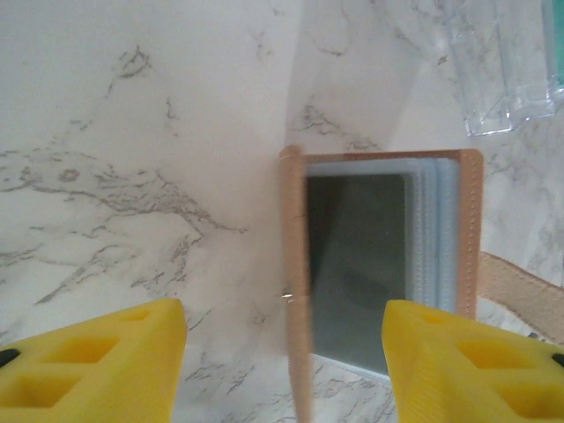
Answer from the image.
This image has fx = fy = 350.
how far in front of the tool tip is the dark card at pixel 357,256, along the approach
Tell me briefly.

The dark card at pixel 357,256 is 2.2 inches ahead.

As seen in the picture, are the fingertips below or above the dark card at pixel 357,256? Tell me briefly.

In the picture, the fingertips are below the dark card at pixel 357,256.

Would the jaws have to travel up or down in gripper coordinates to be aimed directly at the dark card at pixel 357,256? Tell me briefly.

Shift down.

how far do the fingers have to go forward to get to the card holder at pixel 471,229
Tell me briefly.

1.7 inches in the pointing direction.

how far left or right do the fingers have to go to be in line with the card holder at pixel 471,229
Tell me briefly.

Should be 2.8 inches to the right.

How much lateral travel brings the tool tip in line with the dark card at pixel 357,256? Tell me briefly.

My estimate is 1.3 inches to the right.

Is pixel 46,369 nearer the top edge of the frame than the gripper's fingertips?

No.

